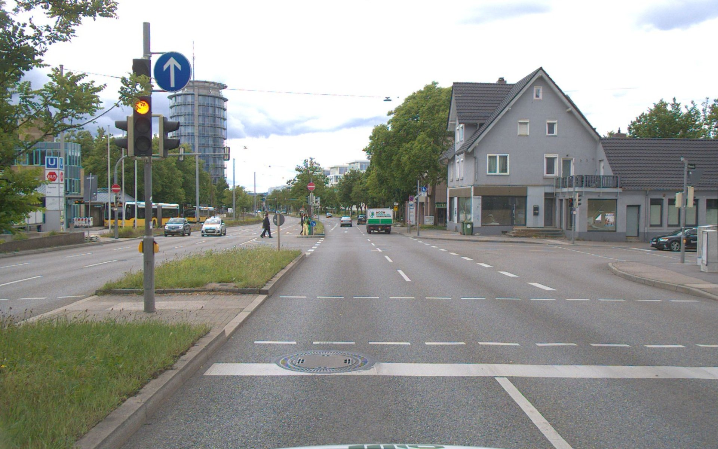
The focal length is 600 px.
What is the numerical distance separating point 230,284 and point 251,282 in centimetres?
55

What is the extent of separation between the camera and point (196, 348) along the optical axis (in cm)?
623

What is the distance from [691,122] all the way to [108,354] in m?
54.9

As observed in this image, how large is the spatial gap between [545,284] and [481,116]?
35.6m

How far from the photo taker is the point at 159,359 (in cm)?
540

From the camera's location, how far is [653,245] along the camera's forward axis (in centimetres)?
3726

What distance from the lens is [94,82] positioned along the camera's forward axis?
17.8 feet

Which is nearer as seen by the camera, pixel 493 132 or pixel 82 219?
pixel 493 132

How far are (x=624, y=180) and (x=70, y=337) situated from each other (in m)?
41.8

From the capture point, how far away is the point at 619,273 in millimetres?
17626

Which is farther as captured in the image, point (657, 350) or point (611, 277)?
point (611, 277)

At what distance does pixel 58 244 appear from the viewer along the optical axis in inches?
1247

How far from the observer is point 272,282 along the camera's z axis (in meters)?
12.5

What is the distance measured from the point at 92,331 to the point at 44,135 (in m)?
2.09

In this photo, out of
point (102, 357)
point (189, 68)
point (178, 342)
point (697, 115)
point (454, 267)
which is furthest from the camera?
point (697, 115)

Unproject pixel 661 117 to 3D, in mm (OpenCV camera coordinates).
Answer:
(25603, -8483, 52084)

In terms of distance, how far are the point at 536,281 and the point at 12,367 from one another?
1251cm

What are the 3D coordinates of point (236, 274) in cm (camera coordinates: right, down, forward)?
(-272, 107, 1273)

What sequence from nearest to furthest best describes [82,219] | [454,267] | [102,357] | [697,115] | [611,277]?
1. [102,357]
2. [611,277]
3. [454,267]
4. [697,115]
5. [82,219]

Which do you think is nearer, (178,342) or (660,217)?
(178,342)

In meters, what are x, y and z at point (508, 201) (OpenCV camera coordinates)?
(10.85, -1.43, 45.75)

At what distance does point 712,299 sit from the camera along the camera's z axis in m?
12.1

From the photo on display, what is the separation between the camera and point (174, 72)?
9.21m
